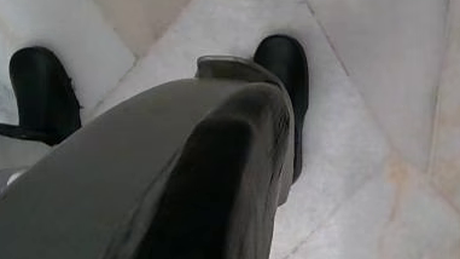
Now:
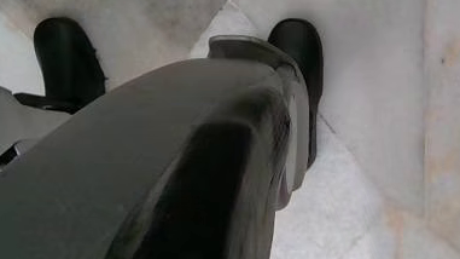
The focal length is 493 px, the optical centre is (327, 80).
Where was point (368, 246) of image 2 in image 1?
[368, 196]
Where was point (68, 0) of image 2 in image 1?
out of view
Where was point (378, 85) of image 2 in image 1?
[399, 32]
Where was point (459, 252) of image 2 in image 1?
[458, 212]
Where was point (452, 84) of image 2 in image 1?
out of view
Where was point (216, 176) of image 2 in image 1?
on the gripper
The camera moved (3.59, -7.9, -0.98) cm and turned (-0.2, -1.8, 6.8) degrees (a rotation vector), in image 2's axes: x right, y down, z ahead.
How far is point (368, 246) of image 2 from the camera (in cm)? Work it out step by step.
Match in image 1: (368, 196)
Lens distortion: small
With the camera's turn undone = (368, 196) rotated by (0.2, 1.8, -6.8) degrees = (397, 188)
Disparity in y = 188 - 246 = -58 px
Pixels from centre = 188 - 80 = 108 px
Depth = (focal length * move down - pixels from centre * move ahead) / disparity = (493 * (-7.9) - 108 * (-0.98)) / (-58) = (-3894.7 - (-105.84)) / (-58) = -3788.86 / (-58) = 65.3 cm
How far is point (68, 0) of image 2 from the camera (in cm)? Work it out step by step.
Match in image 1: out of view, so can't triangulate
Estimated depth: about 60.6 cm
